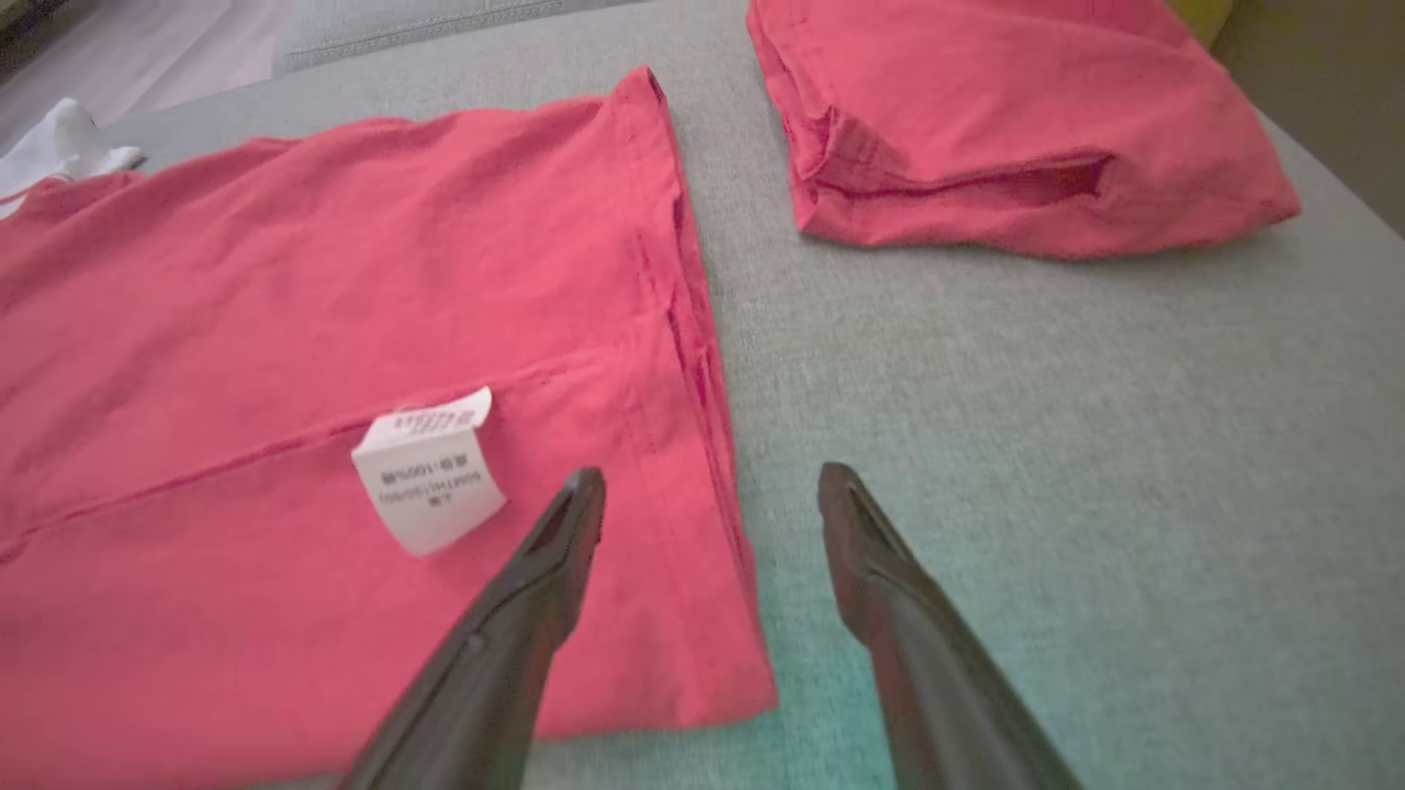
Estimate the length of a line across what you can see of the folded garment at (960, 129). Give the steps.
Actual size ≈ 15.2 cm
Edges: (784, 129), (1263, 129)
Size in the image = 1263 − 784 = 479 px
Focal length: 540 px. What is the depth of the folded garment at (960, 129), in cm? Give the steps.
Distance from the camera = focal length × actual size ÷ size in the image = 540 × 15.2 ÷ 479 = 17.1 cm
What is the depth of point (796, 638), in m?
0.123
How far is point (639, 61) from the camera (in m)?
0.253
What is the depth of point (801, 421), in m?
0.146
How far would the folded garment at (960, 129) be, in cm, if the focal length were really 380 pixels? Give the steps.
Distance from the camera = focal length × actual size ÷ size in the image = 380 × 15.2 ÷ 479 = 12.1 cm
